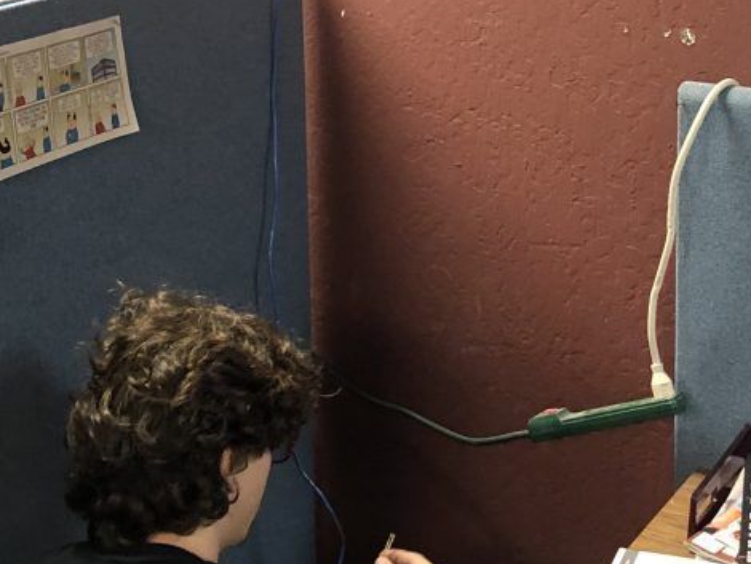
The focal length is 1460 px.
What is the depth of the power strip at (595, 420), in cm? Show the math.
Edges: (525, 429), (684, 407)
Actual size ≈ 18.3 cm
Apparent size = √((684 − 525)² + (429 − 407)²) = 161 px
Depth = focal length × actual size ÷ apparent size = 1460 × 18.3 ÷ 161 = 166.0 cm
